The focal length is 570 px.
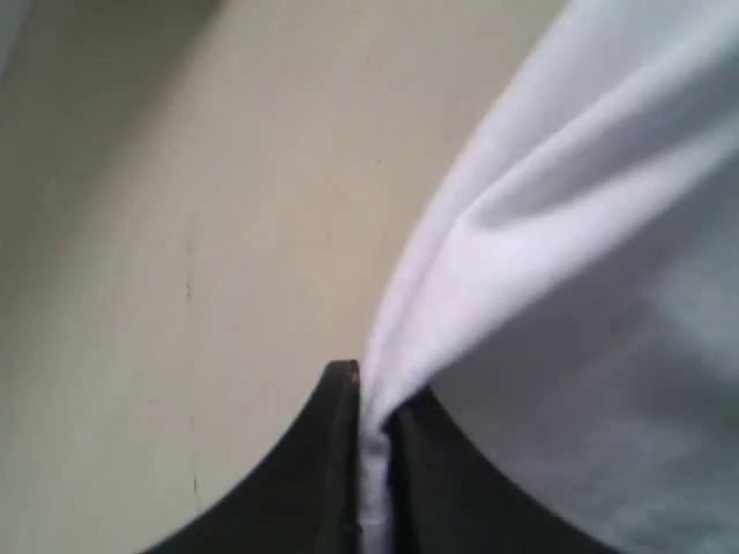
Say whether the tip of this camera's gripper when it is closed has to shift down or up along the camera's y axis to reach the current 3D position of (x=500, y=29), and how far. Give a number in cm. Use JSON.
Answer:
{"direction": "up", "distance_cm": 13.7}

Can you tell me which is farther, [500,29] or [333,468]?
[500,29]

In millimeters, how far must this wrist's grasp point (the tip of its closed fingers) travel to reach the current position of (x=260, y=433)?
211

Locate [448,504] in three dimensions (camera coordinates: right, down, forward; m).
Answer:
(0.010, 0.030, 0.068)

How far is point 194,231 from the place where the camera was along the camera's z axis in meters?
0.37

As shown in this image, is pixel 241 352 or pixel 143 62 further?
pixel 143 62

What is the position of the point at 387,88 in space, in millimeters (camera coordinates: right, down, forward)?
(11, -87, 302)

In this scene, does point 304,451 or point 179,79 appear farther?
point 179,79

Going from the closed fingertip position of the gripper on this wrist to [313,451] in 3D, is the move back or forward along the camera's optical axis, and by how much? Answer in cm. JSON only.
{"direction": "back", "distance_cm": 3.9}

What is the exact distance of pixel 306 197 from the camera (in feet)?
1.05

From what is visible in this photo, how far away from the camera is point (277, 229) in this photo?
1.079ft

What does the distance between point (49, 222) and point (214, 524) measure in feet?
1.52

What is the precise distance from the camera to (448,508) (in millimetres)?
67

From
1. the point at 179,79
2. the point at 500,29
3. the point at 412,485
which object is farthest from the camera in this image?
the point at 179,79

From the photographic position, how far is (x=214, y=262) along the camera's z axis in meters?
0.35

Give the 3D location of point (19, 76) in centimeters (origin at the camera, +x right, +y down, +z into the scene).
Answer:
(-31.5, -15.8, 51.9)

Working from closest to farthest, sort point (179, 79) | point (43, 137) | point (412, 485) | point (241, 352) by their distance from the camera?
point (412, 485) < point (241, 352) < point (179, 79) < point (43, 137)

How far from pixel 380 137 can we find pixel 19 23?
16.33 inches

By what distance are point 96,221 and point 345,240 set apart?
8.96 inches

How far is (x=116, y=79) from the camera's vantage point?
44.0 centimetres

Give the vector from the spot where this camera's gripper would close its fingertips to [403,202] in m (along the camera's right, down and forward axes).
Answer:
(0.016, -0.056, 0.166)

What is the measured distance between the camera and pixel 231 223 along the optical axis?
35.0 centimetres

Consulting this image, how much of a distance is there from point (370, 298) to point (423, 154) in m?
0.08

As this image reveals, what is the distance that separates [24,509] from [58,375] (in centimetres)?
9.9

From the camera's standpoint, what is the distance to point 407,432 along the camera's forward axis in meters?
0.09

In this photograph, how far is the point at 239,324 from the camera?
0.33 m

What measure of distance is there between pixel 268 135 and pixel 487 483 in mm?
299
